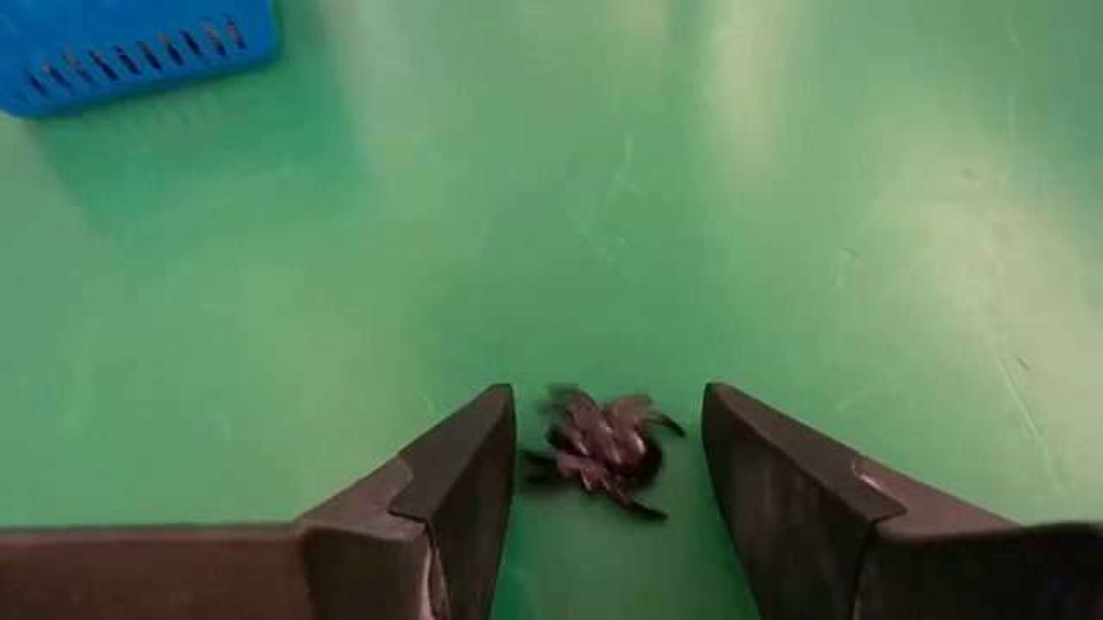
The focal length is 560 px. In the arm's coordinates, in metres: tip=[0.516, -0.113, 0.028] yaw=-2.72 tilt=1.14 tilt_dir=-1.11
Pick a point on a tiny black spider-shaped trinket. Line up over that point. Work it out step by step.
Tiny black spider-shaped trinket: at (607, 457)
Going straight down, the gripper lands at: (609, 421)
Offset right in the picture ≈ -0.001 m
Offset up in the picture ≈ -0.007 m
Picture right, in the arm's axes = (cos(yaw), sin(yaw)) = (cos(-2.72), sin(-2.72)) = (-0.912, -0.409)
Picture up, in the arm's axes = (-sin(yaw), cos(yaw)) = (0.409, -0.912)
Move = offset right · picture right + offset up · picture up = -0.001 · (-0.912, -0.409) + (-0.007) · (0.409, -0.912) = (-0.002, 0.007) m
New position = tip + move = (0.516, -0.113) + (-0.002, 0.007) = (0.514, -0.106) m
Length of the move = √((-0.002)² + 0.007²) = 0.007 m
Lined up to begin with (within 0.02 m)? 0.007 < 0.02, so yes
